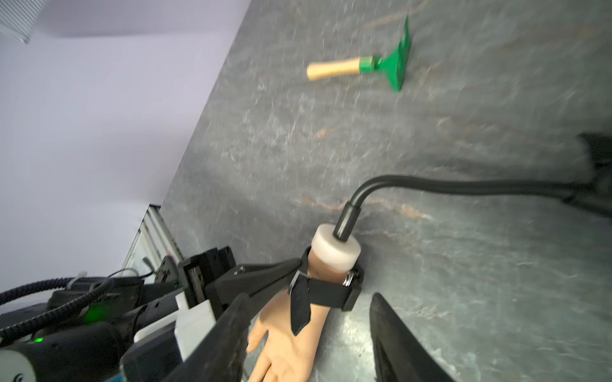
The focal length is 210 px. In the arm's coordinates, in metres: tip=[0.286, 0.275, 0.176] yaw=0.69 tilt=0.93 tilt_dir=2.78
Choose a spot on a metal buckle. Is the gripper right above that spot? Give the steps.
Metal buckle: pixel (292, 284)
Going straight down, the gripper lands at: (396, 280)
Gap right in the image: about -0.067 m
Gap up in the image: about -0.001 m
Image right, in the arm's axes = (cos(yaw), sin(yaw)) = (cos(0.69), sin(0.69)) = (0.771, 0.637)
Image up, in the arm's axes = (-sin(yaw), cos(yaw)) = (-0.637, 0.771)
Move = gap right * image right + gap up * image up = -0.067 * (0.771, 0.637) + (-0.001) * (-0.637, 0.771) = (-0.051, -0.043) m
Target = tip + move = (0.286, 0.275) + (-0.051, -0.043) = (0.235, 0.232) m
Length of the move = sqrt((-0.051)^2 + (-0.043)^2) = 0.067 m
Lined up (within 0.02 m)? 0.067 >= 0.02, so no
